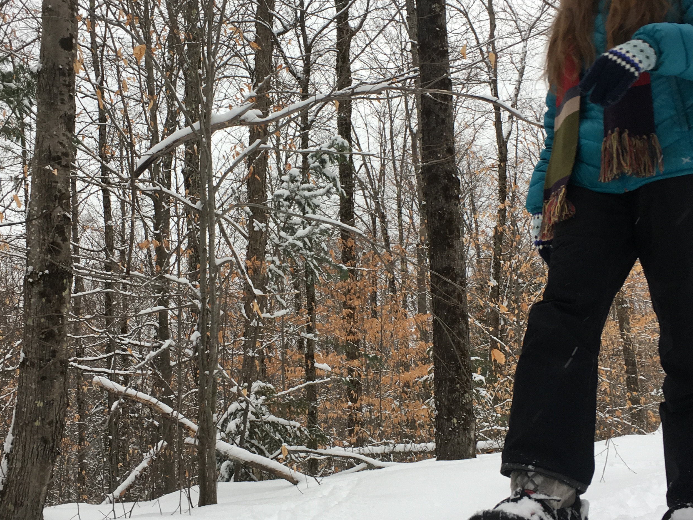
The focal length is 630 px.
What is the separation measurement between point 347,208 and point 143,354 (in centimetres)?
532

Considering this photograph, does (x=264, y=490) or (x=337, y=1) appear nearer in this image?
(x=264, y=490)

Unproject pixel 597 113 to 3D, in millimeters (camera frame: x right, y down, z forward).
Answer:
(724, -426, 1857)

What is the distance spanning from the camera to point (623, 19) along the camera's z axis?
179 cm

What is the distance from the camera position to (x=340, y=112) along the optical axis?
10.0 meters

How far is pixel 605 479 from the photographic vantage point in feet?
10.4

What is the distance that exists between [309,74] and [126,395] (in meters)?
5.15

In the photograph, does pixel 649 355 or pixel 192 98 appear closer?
pixel 192 98

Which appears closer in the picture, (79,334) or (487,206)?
(79,334)

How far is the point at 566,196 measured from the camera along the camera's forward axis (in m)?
1.86

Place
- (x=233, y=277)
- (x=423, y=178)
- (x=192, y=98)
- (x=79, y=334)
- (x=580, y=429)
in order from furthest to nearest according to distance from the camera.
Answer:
(x=79, y=334)
(x=423, y=178)
(x=233, y=277)
(x=192, y=98)
(x=580, y=429)

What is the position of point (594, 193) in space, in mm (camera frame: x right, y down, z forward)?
(702, -190, 1834)

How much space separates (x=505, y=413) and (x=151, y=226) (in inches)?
283

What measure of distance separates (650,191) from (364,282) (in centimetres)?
857

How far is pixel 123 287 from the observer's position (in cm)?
494

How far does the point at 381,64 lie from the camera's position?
7.63 meters

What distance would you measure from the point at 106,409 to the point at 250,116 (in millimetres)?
5374

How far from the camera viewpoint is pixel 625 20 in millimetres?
1788

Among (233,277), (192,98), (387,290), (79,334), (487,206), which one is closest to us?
(192,98)

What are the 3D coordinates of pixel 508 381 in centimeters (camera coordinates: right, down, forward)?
(266, 201, 1068)

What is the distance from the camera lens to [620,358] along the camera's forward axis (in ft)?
59.6

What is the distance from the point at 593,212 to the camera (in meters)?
1.82

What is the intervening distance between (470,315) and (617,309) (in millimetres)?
12349
